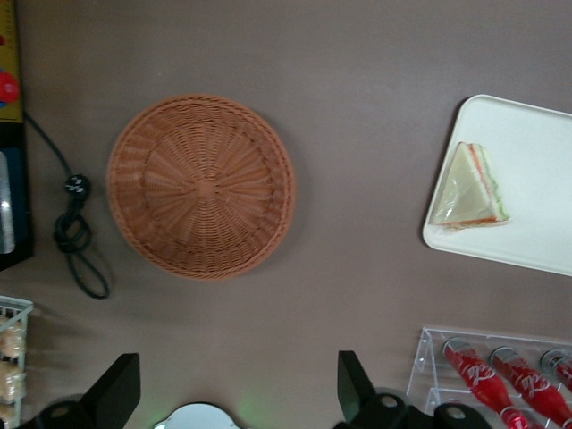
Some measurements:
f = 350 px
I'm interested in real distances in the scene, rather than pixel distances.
straight-line distance the spot at pixel (299, 222) to the spot at pixel (102, 259): 0.36m.
depth reading for the spot at pixel (299, 222): 0.61m.
the spot at pixel (261, 220) camera distance: 0.58m.
the spot at pixel (102, 259) distance from lens: 0.62m.
